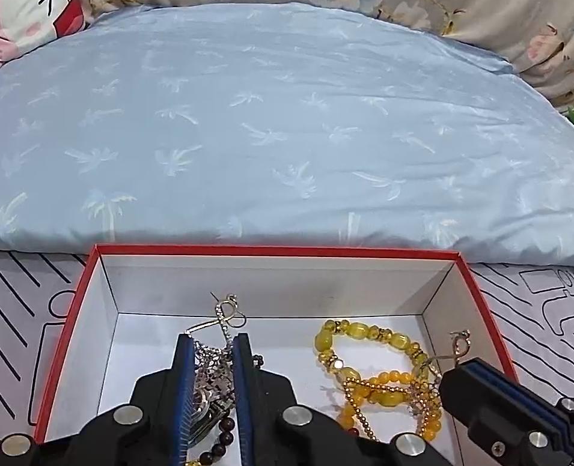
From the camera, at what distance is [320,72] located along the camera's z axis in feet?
1.762

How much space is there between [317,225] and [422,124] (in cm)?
28.0

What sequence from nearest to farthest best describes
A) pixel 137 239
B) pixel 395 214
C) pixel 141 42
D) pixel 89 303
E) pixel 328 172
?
pixel 89 303
pixel 137 239
pixel 395 214
pixel 328 172
pixel 141 42

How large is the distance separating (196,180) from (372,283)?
0.514ft

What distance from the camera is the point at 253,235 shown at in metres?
0.252

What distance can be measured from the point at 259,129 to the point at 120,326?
9.27 inches

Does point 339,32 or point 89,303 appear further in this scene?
point 339,32

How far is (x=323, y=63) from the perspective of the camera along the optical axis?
57.9 cm

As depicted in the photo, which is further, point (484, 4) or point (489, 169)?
point (484, 4)

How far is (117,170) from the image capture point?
282 millimetres

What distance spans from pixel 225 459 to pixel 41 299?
16.9 centimetres

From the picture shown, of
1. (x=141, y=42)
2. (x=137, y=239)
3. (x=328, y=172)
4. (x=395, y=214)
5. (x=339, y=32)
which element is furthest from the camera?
(x=339, y=32)

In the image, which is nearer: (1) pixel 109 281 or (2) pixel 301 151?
(1) pixel 109 281

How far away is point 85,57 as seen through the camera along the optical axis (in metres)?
0.505

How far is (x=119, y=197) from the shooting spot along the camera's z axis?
0.848 ft

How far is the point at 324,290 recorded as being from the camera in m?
0.230

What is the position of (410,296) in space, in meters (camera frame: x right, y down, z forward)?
(0.087, 0.043, 0.247)

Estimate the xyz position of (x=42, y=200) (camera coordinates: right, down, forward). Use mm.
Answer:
(-188, -27, 242)

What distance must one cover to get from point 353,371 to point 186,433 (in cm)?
15.6

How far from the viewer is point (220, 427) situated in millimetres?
179

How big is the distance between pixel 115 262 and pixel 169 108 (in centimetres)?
24.3

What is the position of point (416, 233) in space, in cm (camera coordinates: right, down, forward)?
(10.3, 0.0, 28.1)

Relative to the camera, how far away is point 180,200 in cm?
26.6
